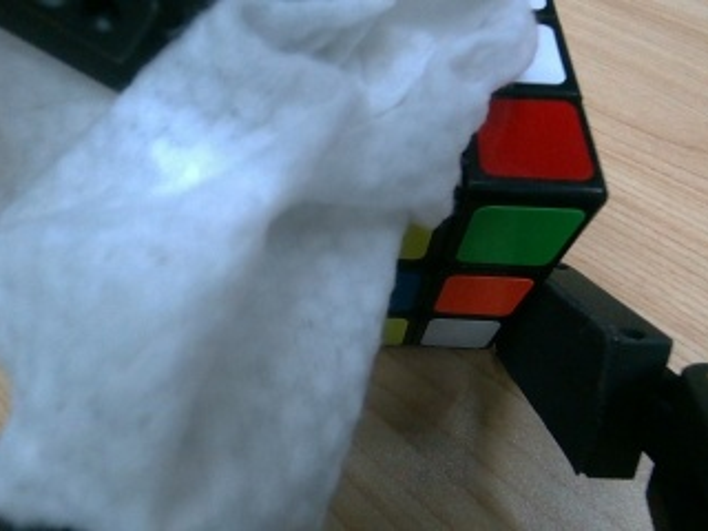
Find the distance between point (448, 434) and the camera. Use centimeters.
About 10.2 cm
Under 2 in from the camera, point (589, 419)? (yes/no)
No
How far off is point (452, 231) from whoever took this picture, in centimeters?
About 6.5 cm
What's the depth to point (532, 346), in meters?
About 0.085 m
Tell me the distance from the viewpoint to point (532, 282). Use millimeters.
About 77 mm
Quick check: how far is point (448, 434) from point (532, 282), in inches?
About 1.7 in
